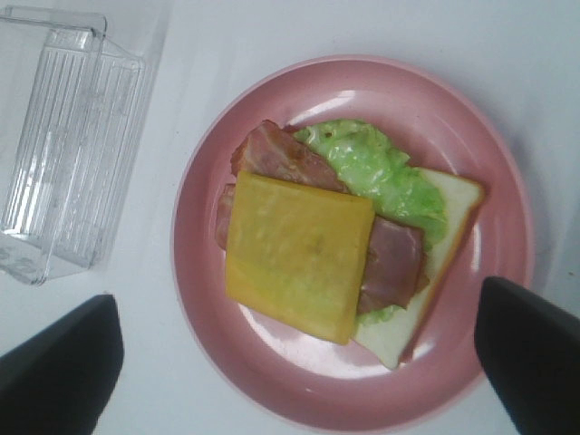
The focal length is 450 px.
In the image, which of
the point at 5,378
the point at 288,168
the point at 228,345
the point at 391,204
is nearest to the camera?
the point at 5,378

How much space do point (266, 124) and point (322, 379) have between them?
0.158m

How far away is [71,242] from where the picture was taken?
37.8 centimetres

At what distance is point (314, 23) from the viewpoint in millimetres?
303

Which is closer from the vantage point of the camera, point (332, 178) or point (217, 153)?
point (332, 178)

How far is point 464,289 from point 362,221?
0.221 feet

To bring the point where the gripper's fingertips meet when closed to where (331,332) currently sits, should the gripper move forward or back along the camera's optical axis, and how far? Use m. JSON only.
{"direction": "forward", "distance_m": 0.131}

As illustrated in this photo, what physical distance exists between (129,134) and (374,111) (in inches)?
7.82

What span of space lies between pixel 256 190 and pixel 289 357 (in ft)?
0.351

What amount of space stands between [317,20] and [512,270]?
196 millimetres

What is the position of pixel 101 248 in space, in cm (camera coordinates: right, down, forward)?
(-15.1, 3.8, 36.5)

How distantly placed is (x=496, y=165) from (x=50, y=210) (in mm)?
348

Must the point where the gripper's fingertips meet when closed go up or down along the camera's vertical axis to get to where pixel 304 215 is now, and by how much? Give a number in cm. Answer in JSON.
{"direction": "up", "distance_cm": 2.4}

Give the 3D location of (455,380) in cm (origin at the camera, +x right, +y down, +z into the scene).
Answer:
(8.4, 9.1, 23.3)

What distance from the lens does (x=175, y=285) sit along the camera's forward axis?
0.290 m

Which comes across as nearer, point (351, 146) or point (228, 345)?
point (351, 146)

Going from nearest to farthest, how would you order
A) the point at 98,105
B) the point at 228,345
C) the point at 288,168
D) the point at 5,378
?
the point at 5,378, the point at 288,168, the point at 228,345, the point at 98,105

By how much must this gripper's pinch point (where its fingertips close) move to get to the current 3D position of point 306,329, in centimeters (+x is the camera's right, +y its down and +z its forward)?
(0.9, 4.1, 13.8)

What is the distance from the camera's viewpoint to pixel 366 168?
9.98 inches

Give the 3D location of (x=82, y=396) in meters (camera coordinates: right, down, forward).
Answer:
(-0.045, 0.042, 0.099)

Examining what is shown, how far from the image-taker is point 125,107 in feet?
1.193

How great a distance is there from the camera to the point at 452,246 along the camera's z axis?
0.238 m

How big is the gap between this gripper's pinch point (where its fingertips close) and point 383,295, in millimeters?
131

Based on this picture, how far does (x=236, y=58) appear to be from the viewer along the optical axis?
0.326m

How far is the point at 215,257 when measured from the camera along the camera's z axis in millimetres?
307

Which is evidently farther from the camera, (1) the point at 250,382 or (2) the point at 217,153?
(2) the point at 217,153

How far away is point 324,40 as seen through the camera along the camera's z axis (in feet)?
0.984
